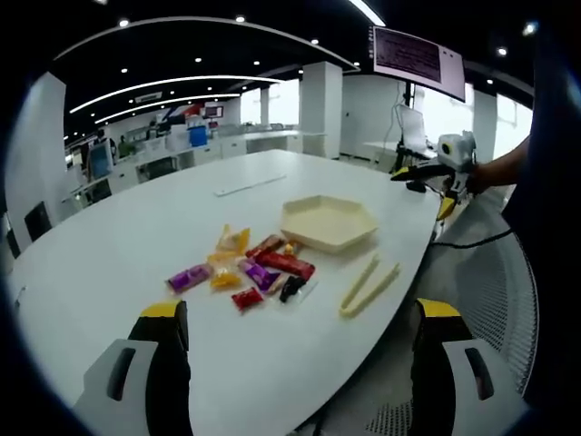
deeper of the point at 234,85 and the point at 364,103:
The point at 234,85
the point at 205,278 z-depth:
0.9 feet
distance from camera to the point at 335,315:
0.8 feet
depth at the point at 182,141:
6.7 feet
